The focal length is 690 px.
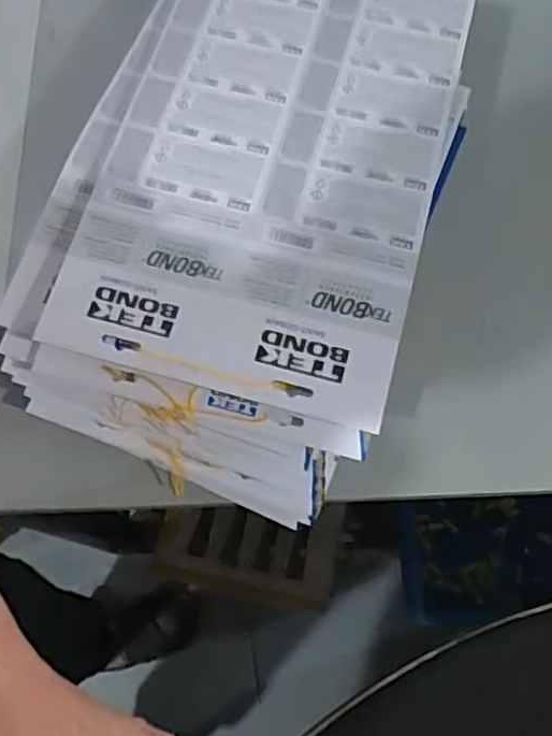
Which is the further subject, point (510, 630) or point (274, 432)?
point (510, 630)

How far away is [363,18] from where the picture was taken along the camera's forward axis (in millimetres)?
528

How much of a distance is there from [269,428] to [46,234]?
222 millimetres

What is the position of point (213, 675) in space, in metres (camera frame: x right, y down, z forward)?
(-0.106, 0.517, 1.202)

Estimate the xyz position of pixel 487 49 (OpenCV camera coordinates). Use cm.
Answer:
(20.7, -31.2, 65.3)

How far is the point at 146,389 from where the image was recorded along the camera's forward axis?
0.472m

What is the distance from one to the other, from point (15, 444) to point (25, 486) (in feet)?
0.118

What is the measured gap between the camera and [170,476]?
0.555 m

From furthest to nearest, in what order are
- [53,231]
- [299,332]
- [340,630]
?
[340,630] > [53,231] > [299,332]

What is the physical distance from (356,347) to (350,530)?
1.638ft

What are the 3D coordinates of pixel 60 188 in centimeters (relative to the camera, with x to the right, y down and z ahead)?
(-16.3, -13.6, 51.1)

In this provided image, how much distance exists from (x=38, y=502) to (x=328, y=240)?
30.8 cm

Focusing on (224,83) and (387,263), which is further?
(224,83)

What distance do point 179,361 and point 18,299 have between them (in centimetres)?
14.0

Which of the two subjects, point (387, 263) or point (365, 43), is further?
point (365, 43)

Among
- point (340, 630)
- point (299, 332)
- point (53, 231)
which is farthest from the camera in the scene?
point (340, 630)

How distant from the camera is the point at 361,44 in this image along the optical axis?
52.2cm

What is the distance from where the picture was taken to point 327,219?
47.6 cm

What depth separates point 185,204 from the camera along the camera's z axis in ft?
1.593

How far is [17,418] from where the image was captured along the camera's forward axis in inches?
22.57

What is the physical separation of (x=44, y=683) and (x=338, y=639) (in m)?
0.982

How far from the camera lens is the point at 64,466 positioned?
56.0 cm

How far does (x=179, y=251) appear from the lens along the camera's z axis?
0.474 meters
